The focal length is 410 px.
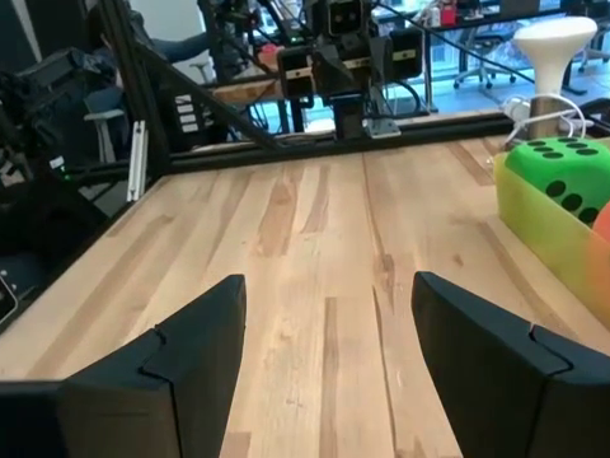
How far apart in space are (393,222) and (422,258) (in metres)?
0.086

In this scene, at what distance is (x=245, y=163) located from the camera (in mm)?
759

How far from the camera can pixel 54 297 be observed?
44.4 cm

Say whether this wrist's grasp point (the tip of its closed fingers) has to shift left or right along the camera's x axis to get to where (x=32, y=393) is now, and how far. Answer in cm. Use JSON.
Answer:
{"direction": "left", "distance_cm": 3.3}

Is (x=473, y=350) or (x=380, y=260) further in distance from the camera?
(x=380, y=260)

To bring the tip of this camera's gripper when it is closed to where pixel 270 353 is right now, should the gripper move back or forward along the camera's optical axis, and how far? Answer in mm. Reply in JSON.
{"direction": "forward", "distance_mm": 215}

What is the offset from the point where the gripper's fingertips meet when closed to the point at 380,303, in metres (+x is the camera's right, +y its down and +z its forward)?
(0.056, 0.046, 0.250)

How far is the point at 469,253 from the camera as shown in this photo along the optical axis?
15.93 inches

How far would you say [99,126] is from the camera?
2.125 m

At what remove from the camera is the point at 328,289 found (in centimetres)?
38.7

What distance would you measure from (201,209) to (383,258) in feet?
0.994

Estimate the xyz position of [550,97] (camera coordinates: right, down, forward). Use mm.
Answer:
(338, -181, 570)

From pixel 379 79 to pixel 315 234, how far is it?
19.7 cm

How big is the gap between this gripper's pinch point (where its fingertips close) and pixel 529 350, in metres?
0.050

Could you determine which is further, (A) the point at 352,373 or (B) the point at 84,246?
(B) the point at 84,246

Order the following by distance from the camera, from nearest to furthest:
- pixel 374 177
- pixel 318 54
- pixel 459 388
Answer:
1. pixel 459 388
2. pixel 318 54
3. pixel 374 177

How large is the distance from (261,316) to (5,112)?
0.662 m

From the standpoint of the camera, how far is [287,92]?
54.3 centimetres

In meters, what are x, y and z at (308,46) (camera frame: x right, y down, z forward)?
(0.004, -0.230, 0.522)

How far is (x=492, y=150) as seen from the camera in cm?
64.0

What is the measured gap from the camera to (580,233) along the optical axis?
1.003ft

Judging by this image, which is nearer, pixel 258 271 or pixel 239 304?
pixel 239 304

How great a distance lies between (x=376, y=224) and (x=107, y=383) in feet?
1.457

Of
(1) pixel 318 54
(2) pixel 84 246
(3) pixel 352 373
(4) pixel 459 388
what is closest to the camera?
(4) pixel 459 388

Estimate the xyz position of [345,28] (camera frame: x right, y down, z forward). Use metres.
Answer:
(0.051, -0.257, 0.530)

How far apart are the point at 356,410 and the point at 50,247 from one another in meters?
1.288

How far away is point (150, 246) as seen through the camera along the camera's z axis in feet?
1.715
